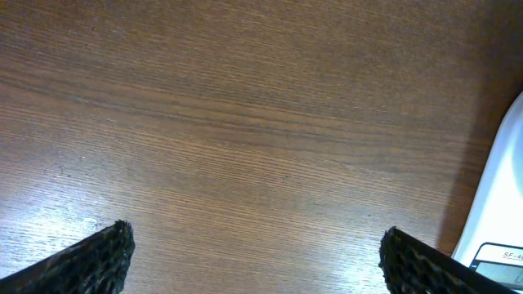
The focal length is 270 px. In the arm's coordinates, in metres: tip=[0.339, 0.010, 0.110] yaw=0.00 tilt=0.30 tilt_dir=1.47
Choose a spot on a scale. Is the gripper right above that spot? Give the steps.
Scale: at (489, 247)
Going straight down, the gripper lands at: (256, 166)
Offset right in the picture ≈ 0.189 m
Offset up in the picture ≈ -0.062 m
Picture right, in the arm's axes = (cos(yaw), sin(yaw)) = (cos(0.00), sin(0.00)) = (1.000, 0.000)
Picture up, in the arm's axes = (-sin(yaw), cos(yaw)) = (0.000, 1.000)
Move = offset right * picture right + offset up * picture up = 0.189 * (1.000, 0.000) + (-0.062) * (0.000, 1.000) = (0.189, -0.062) m
Target = tip + move = (0.339, 0.010) + (0.189, -0.062) = (0.528, -0.052) m
Distance to move = sqrt(0.189^2 + (-0.062)^2) = 0.199 m
Lined up (within 0.02 m)? 0.199 >= 0.02, so no
